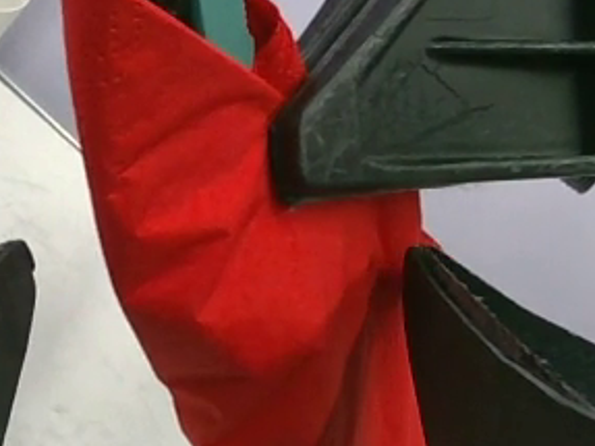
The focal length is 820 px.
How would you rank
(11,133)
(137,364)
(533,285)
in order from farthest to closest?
(533,285) > (11,133) > (137,364)

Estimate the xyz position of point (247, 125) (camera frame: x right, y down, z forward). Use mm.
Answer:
(-7, -14, 119)

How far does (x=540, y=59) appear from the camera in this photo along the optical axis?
15.6 centimetres

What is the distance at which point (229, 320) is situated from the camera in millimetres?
120

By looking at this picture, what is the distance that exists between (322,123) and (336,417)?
0.051 meters

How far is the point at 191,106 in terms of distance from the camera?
0.106 m

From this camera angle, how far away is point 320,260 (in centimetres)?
13.4

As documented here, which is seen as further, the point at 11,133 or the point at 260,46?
the point at 11,133

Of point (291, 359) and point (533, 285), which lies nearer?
point (291, 359)

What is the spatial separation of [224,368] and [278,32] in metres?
0.051

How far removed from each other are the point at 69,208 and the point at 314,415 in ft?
1.571

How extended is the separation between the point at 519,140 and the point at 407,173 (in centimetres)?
3.1

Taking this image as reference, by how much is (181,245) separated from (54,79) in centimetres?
63.3

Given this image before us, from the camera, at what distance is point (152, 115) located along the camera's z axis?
10.1 cm

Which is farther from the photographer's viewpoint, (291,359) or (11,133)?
(11,133)

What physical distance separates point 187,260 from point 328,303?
30mm

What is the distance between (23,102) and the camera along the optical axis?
0.631 metres

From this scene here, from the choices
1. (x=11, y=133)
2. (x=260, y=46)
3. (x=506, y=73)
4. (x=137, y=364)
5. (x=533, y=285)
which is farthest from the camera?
(x=533, y=285)

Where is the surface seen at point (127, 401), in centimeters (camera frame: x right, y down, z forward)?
(-10.4, 10.8, 49.9)

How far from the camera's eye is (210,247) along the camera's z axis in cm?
11.5

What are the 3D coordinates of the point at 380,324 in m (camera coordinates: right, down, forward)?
(0.015, 0.018, 0.149)

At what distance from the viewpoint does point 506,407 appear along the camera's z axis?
0.092 meters

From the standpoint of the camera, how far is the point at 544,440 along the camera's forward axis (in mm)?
81
